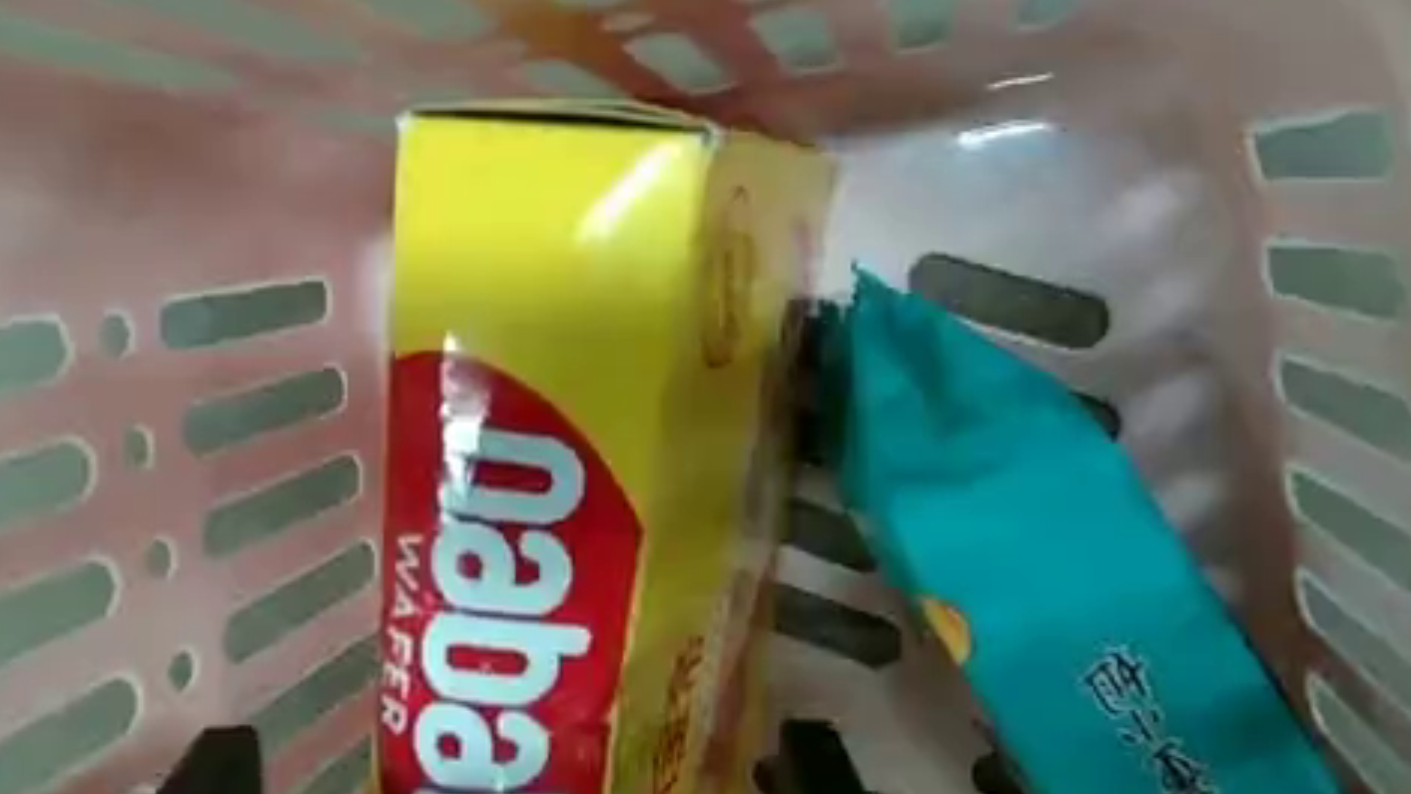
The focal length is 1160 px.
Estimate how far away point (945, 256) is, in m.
0.203
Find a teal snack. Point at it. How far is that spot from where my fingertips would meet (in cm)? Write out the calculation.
Where the fingertips would meet: at (527, 753), depth ≈ 15.6 cm
Teal snack: at (1163, 753), depth ≈ 16.1 cm
Ahead = object depth - fingertip depth = 16.1 - 15.6 = 0.5 cm
Right of the fingertips ≈ 8.8 cm
Down from the fingertips ≈ 0.2 cm
Total distance = √(ahead² + right² + down²) = √(0.5² + 8.8² + 0.2²) = 8.8 cm
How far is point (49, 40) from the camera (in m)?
0.115
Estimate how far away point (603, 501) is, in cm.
12.8
